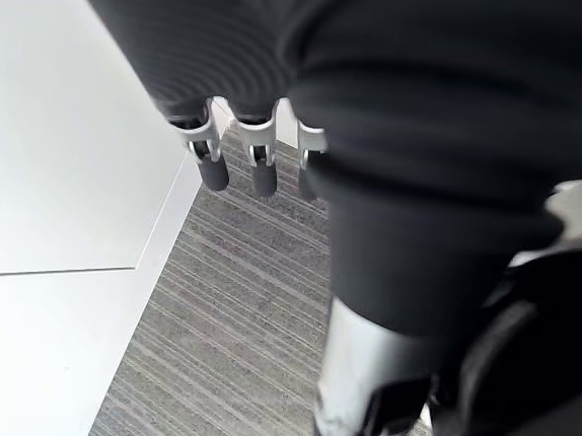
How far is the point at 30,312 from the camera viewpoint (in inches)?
19.31

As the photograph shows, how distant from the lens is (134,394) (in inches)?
30.71

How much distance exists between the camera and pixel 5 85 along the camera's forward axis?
325mm

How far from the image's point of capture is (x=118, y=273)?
2.052 ft

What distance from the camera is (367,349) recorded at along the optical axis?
74mm

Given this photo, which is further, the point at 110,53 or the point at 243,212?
the point at 243,212

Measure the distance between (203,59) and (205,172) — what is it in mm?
102

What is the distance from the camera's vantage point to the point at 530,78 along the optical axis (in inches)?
1.81

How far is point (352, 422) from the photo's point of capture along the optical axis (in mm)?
84

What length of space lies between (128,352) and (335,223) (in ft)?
2.944

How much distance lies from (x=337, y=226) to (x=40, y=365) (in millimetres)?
724

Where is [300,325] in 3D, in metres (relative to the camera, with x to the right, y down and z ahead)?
(0.023, 0.237, 0.665)

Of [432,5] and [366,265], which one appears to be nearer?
[432,5]

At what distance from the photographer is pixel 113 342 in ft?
2.382

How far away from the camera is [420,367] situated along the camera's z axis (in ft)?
0.225

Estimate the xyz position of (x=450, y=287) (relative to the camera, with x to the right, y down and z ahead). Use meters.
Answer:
(0.031, 0.014, 0.058)

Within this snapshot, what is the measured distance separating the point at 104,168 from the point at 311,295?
1.450 feet

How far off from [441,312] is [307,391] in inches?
27.49

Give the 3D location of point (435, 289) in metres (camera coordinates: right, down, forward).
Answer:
(0.028, 0.014, 0.058)

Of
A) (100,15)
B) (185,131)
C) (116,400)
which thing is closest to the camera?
(100,15)

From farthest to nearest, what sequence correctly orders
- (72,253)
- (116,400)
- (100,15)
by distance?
(116,400)
(72,253)
(100,15)

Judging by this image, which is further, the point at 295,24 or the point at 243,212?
the point at 243,212

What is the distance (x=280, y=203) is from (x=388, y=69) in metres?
0.631
